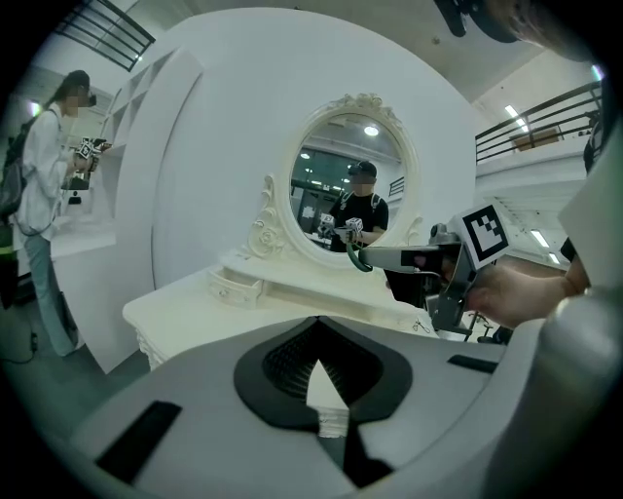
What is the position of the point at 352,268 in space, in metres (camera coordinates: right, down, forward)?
(0.152, 0.081, 0.545)

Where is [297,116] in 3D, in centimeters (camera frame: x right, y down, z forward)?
(-6.2, -52.7, 47.5)

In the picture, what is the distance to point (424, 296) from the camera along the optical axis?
0.157 m

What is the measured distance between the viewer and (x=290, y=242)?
54.8 cm

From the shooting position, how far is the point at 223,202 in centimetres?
56.4

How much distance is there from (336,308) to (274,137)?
28.06 inches

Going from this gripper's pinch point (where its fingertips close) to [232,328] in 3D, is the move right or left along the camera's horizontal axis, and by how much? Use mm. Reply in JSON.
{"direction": "left", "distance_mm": 205}

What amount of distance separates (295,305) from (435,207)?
26.73 inches

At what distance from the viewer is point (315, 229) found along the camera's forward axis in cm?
57.3

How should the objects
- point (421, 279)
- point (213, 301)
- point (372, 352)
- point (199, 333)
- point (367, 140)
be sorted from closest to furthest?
1. point (372, 352)
2. point (421, 279)
3. point (199, 333)
4. point (213, 301)
5. point (367, 140)

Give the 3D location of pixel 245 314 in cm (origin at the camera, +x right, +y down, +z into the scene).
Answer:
(-18.8, 18.8, 37.1)

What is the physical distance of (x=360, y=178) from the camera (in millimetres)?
529

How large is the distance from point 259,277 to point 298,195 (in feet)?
1.103

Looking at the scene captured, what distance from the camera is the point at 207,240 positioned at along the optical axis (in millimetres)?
600

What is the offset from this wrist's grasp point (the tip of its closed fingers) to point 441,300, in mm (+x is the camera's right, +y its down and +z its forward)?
(144, 10, 25)

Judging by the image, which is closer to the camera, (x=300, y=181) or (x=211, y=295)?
(x=211, y=295)

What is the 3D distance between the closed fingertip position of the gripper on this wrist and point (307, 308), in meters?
0.410

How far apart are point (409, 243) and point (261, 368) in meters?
0.612

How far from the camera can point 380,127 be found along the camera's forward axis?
468mm

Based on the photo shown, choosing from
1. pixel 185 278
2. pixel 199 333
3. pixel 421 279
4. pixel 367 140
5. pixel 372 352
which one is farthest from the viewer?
pixel 367 140

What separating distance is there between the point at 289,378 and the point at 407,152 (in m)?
0.702

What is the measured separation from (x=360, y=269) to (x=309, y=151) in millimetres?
524

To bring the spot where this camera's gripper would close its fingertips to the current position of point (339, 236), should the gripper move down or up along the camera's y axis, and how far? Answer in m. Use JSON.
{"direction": "up", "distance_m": 0.097}

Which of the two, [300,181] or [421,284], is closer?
[421,284]

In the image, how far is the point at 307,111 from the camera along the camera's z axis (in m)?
0.466

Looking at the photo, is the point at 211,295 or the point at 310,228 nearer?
the point at 211,295

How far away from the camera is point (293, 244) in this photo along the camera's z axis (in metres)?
0.542
